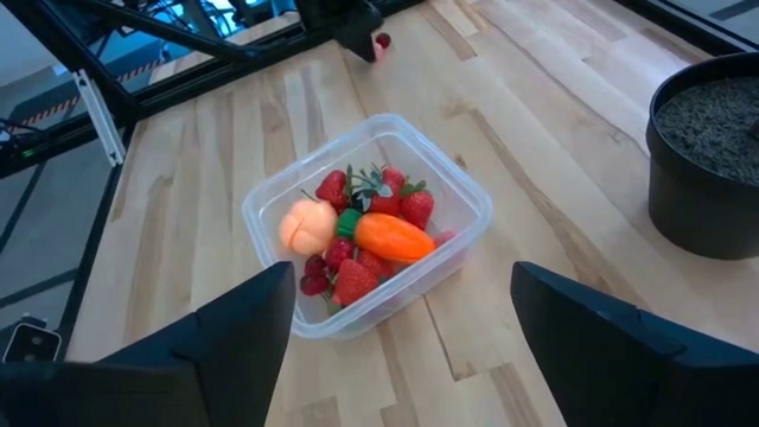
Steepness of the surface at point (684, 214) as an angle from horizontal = 78 deg
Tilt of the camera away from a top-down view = 41 deg
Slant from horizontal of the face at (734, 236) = 77 deg
